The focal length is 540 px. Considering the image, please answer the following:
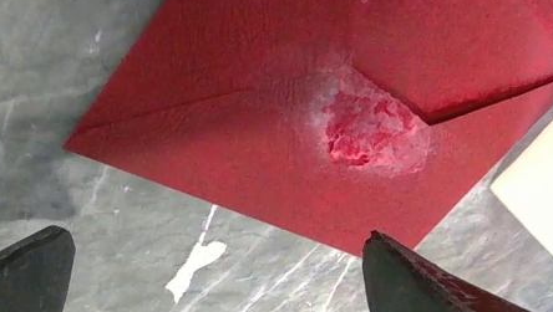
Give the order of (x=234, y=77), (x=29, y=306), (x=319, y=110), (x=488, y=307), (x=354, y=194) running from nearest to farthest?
(x=488, y=307), (x=29, y=306), (x=234, y=77), (x=319, y=110), (x=354, y=194)

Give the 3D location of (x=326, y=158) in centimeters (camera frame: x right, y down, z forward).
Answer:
(1.7, 0.1, 18.3)

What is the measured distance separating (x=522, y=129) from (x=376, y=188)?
0.07 metres

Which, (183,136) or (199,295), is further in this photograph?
(199,295)

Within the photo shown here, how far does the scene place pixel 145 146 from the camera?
148mm

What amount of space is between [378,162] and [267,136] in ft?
0.16

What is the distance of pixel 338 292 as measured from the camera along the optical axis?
0.26 meters

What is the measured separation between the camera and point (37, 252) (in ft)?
0.40

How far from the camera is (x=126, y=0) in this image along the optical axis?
0.12 metres

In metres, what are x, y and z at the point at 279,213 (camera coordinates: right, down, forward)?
(0.001, 0.020, 0.191)

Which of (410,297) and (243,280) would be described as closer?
(410,297)

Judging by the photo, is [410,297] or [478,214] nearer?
[410,297]

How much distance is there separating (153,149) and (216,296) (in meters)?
0.09

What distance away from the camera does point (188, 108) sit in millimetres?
146

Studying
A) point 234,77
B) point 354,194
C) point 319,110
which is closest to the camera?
point 234,77

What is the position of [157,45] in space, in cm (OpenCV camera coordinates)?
(-2.9, -2.7, 13.1)

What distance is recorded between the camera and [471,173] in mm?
230

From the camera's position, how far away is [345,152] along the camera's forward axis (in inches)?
7.28

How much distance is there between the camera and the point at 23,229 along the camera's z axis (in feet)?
0.49

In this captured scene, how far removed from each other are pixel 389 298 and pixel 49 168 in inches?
3.67

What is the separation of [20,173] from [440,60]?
132mm

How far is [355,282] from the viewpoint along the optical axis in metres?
0.26

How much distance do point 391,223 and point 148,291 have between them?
0.336 ft
